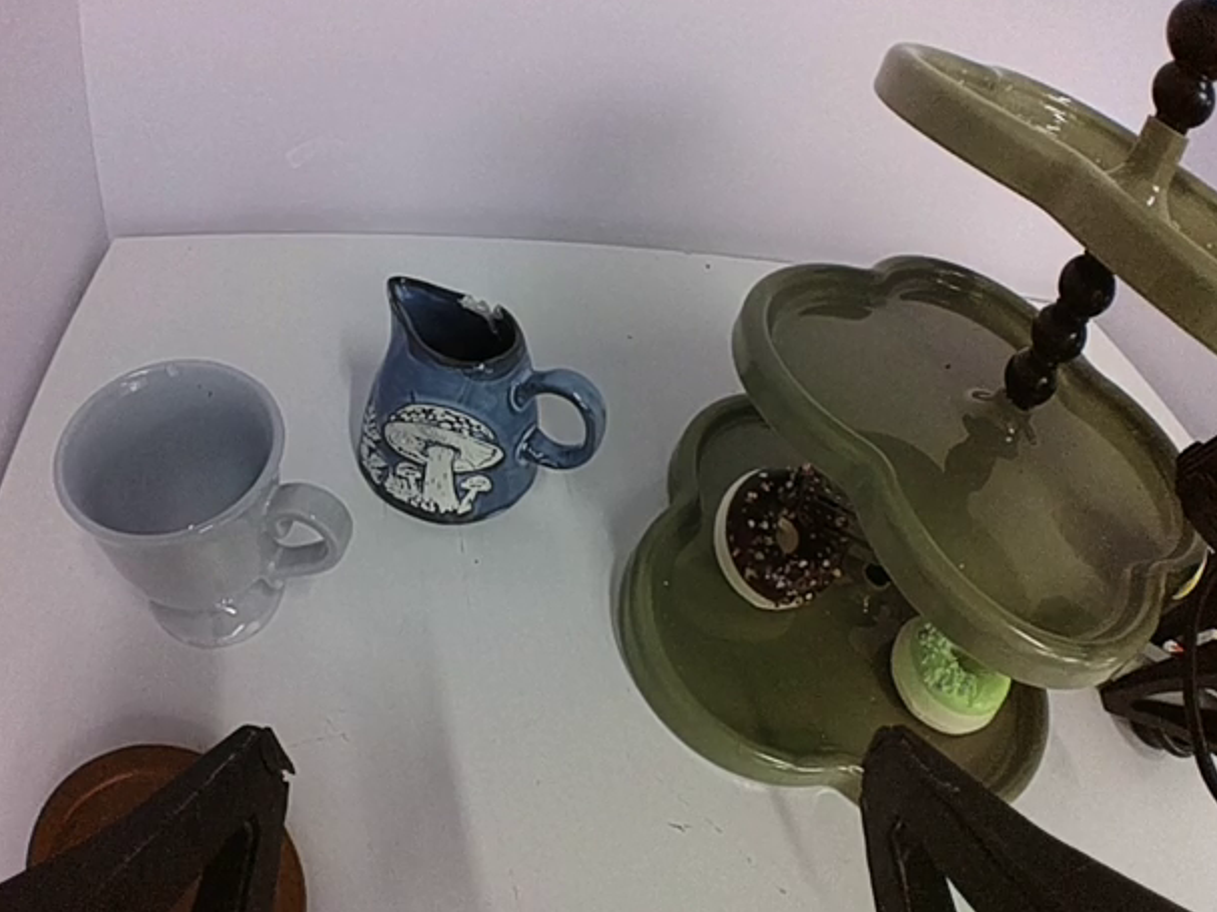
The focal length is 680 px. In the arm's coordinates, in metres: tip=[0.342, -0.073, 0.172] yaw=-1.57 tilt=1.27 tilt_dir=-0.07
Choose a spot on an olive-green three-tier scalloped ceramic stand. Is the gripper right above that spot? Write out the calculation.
Olive-green three-tier scalloped ceramic stand: at (819, 698)
Spot straight below the gripper: (476, 897)
Gap right in the picture ≈ 0.152 m
Gap up in the picture ≈ 0.091 m
Picture right, in the arm's axes = (cos(yaw), sin(yaw)) = (cos(-1.57), sin(-1.57)) = (0.001, -1.000)
Picture up, in the arm's axes = (-sin(yaw), cos(yaw)) = (1.000, 0.001)
Move = gap right × picture right + gap up × picture up = 0.152 × (0.001, -1.000) + 0.091 × (1.000, 0.001) = (0.091, -0.152) m
New position = tip + move = (0.342, -0.073) + (0.091, -0.152) = (0.433, -0.225) m
Distance to move = √(0.091² + (-0.152)²) = 0.177 m
Lined up (within 0.02 m)? 0.177 ≥ 0.02, so no
